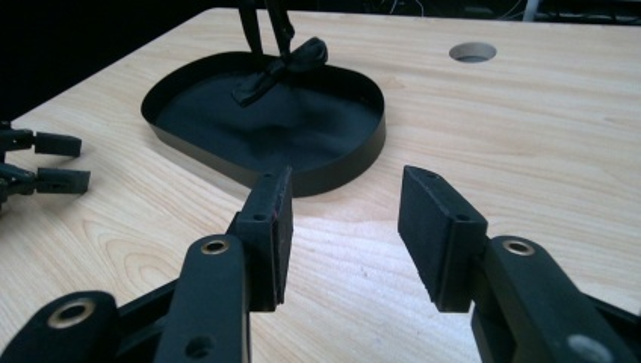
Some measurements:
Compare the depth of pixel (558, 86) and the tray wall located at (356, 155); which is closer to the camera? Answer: the tray wall located at (356, 155)
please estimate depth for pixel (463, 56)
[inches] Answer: 15.7in
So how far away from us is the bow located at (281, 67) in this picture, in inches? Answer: 12.5in
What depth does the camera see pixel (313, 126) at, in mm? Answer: 327mm
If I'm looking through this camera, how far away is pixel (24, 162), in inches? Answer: 15.2in
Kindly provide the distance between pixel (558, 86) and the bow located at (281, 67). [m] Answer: 0.259m
